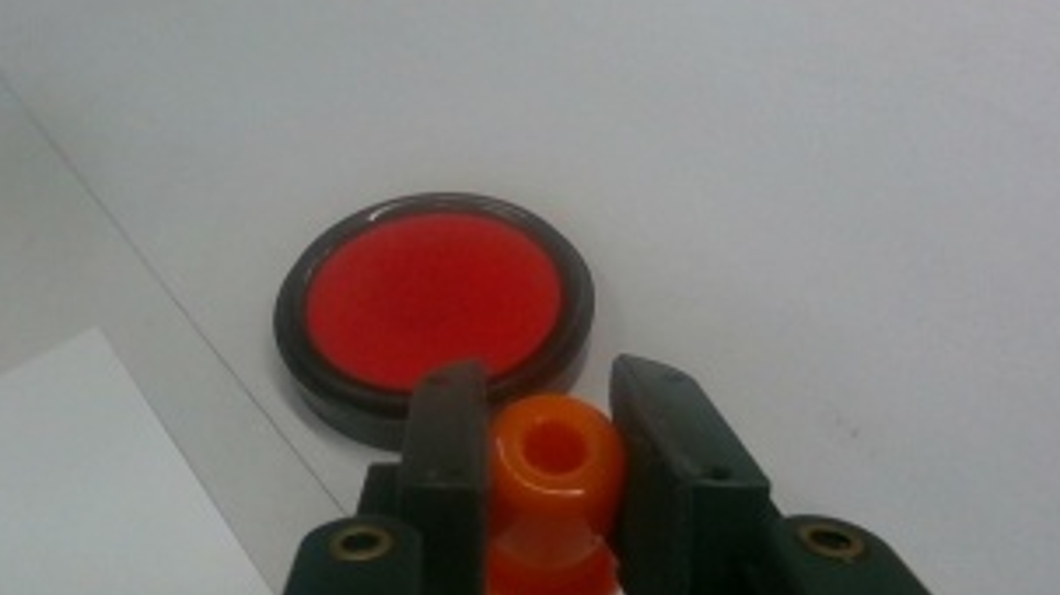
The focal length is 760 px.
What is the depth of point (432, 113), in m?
0.23
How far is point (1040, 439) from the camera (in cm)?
14.6
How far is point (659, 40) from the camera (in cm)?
25.7
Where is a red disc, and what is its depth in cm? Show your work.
Location: (435, 292)
Edges: (310, 320), (559, 278)
Apparent size = √((559 − 310)² + (320 − 278)²) = 253 px
Physical size ≈ 5.4 cm
Distance = focal length × physical size / apparent size = 760 × 5.4 / 253 = 16.2 cm
